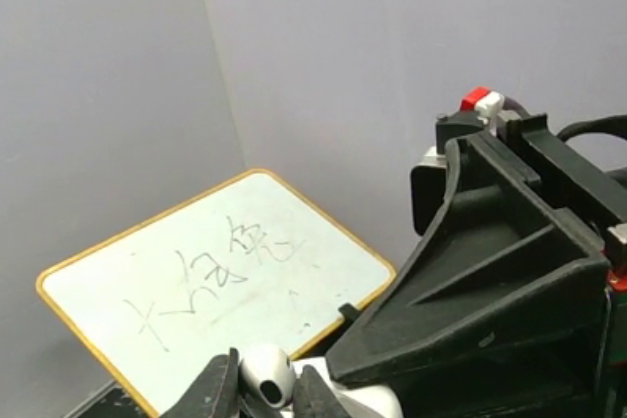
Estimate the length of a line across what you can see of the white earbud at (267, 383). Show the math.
True size ≈ 1.3 cm
Opposite edges: (267, 346), (267, 404)
Size in pixels = 404 - 346 = 58 px
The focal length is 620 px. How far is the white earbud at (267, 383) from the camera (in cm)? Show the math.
Depth = focal length · true size / size in pixels = 620 · 1.3 / 58 = 13.9 cm
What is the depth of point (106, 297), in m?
0.554
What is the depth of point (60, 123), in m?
0.595
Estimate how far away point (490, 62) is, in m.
0.555
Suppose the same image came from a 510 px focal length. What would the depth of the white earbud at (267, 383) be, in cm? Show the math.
Depth = focal length · true size / size in pixels = 510 · 1.3 / 58 = 11.4 cm
